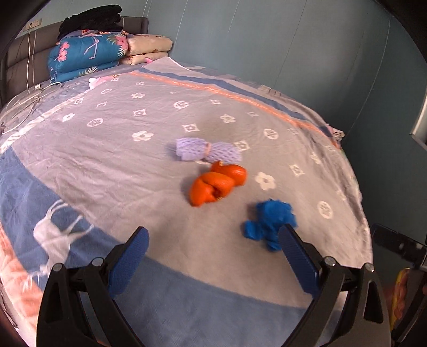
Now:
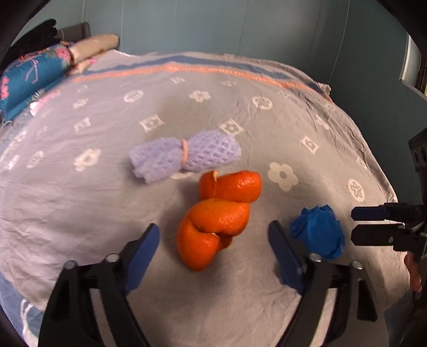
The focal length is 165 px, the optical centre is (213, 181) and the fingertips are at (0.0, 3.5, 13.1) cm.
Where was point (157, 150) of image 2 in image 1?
[193, 143]
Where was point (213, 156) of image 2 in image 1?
[223, 156]
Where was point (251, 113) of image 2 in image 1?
[259, 139]
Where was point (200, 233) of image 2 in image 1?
[205, 184]
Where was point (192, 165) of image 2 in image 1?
[210, 157]
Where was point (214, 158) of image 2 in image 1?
[224, 157]
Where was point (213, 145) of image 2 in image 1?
[225, 150]
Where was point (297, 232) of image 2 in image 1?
[259, 206]
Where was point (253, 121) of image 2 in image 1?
[259, 145]
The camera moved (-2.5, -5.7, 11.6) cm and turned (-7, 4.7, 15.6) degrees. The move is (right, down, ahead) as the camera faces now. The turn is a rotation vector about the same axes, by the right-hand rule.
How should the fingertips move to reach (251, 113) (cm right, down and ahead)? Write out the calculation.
In image 1: (259, 139)
Lens distortion: too large to triangulate
Depth by eye ≈ 28.6 cm
Right of the camera ≈ 7.1 cm
Down from the camera ≈ -13.0 cm
Offset = (right, down, depth) - fingertips = (7.1, -13.0, 28.6) - (0.0, 3.5, 13.1) = (7.1, -16.5, 15.5) cm
If I closed now, would that point be between the fingertips? no
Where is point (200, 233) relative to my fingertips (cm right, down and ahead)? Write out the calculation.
In image 1: (205, 184)
Lens distortion: small
Corrected for the turn = (205, 184) rotated by (7, -4.7, -15.6) degrees = (190, 168)
Disparity in y = 168 - 233 = -65 px
Pixels from centre = 168 - 181 = -13 px
Depth = (focal length × move down - pixels from centre × move ahead) / disparity = (165 × (-5.7) - (-13) × 11.6) / (-65) = (-940.5 - (-150.8)) / (-65) = -789.7 / (-65) = 12.1 cm
Right of the camera ≈ -1.0 cm
Down from the camera ≈ 4.0 cm
Offset = (right, down, depth) - fingertips = (-1.0, 4.0, 12.1) - (0.0, 3.5, 13.1) = (-1.0, 0.5, -1.0) cm
If I closed now, would that point be between the fingertips? yes
